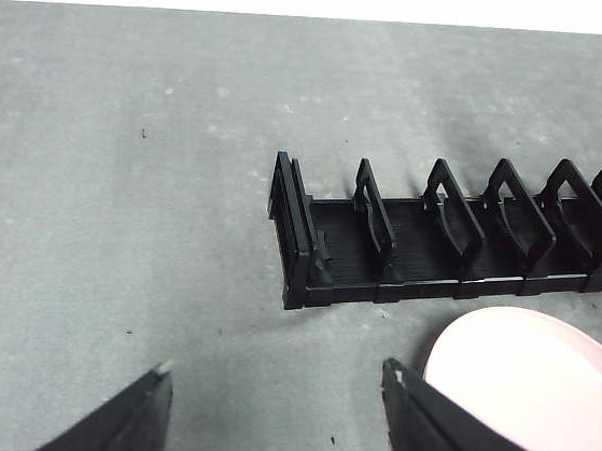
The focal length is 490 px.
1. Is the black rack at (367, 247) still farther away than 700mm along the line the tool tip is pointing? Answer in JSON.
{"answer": false}
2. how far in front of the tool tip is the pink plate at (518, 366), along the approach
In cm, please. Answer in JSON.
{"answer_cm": 25.7}
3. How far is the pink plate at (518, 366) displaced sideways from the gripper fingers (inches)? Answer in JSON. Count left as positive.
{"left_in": -8.0}
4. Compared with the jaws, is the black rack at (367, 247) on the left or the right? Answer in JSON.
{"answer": "right"}
